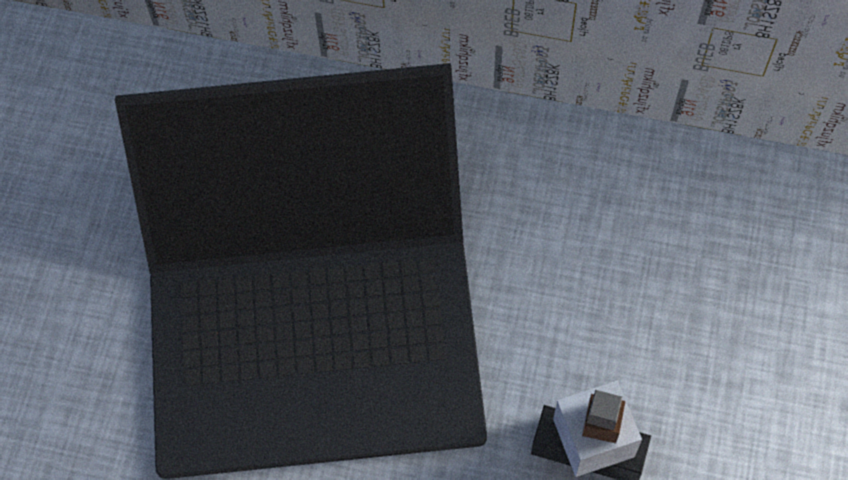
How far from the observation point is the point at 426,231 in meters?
1.52

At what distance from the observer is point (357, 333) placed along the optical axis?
1493mm

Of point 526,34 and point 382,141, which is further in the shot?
point 526,34

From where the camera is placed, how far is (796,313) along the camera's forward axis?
1506mm

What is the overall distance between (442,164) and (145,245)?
0.32 meters

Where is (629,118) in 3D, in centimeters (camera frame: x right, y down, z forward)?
(22.3, -13.2, 160.1)

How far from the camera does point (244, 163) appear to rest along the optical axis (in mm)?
1465

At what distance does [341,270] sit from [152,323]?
200 mm

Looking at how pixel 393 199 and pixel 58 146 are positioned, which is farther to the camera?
pixel 58 146

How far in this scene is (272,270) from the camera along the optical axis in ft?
5.00

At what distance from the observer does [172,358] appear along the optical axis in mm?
1486

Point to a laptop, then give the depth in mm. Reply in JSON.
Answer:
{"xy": [304, 270], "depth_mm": 1522}

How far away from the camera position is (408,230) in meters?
1.52

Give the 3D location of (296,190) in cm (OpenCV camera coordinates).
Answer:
(-12.9, -5.0, 148.6)

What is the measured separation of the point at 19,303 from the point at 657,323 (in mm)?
659

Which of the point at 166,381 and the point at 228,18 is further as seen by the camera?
the point at 228,18

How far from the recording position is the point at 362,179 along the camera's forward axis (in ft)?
4.87

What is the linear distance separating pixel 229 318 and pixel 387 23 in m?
0.42
